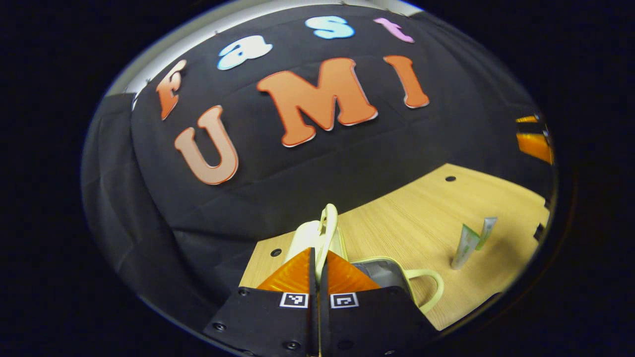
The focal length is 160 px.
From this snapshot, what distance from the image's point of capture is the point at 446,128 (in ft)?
1.332

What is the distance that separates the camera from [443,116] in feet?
1.277
